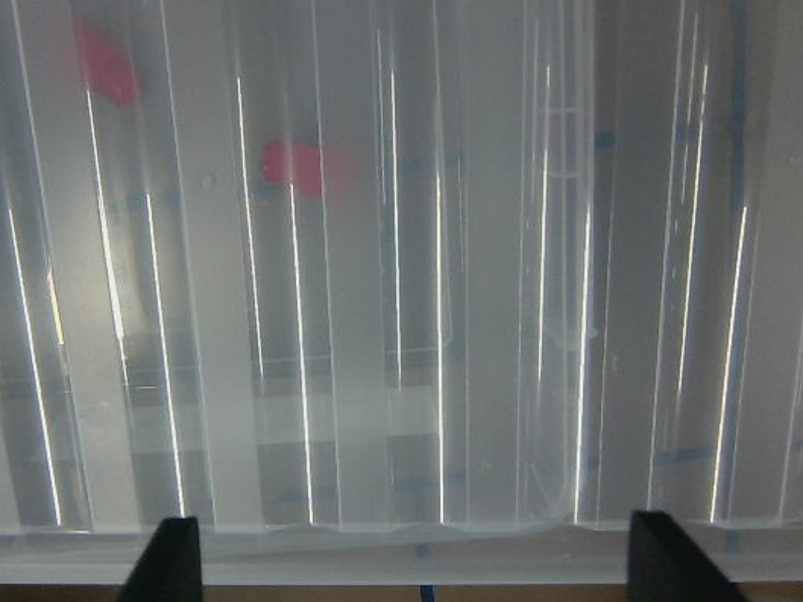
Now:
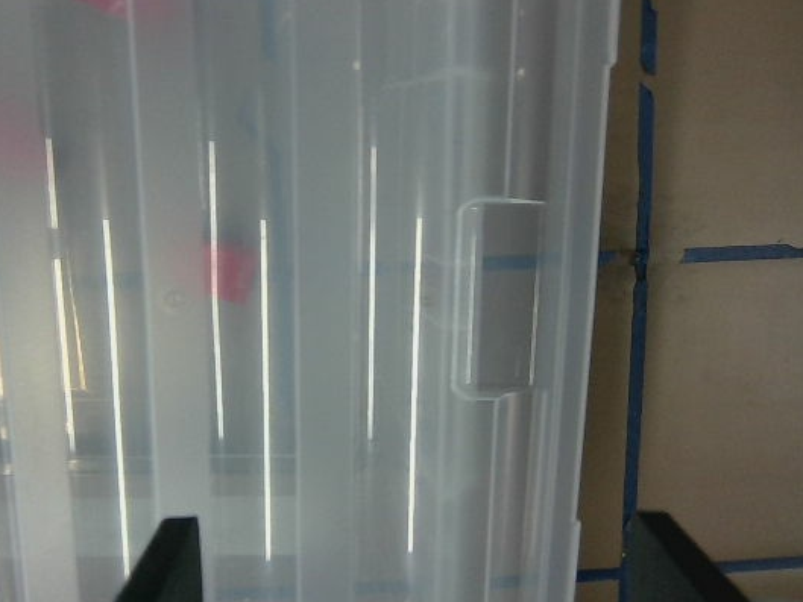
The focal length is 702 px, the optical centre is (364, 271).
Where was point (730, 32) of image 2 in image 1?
out of view
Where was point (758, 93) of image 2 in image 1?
out of view
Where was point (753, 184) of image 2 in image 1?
out of view
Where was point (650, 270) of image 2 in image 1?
[747, 136]
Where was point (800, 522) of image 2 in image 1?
out of view
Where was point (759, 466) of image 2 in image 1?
out of view
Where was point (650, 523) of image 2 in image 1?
on the gripper
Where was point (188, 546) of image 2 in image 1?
on the gripper
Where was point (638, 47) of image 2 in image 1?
out of view
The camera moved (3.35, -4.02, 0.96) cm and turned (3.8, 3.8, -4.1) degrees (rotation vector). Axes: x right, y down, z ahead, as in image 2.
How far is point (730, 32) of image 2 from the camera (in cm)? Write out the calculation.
Same point in image 1: out of view, so can't triangulate
Depth by eye ≈ 44.8 cm
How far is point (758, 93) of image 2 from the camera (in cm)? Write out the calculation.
Same point in image 1: out of view, so can't triangulate
Depth by eye ≈ 45.7 cm
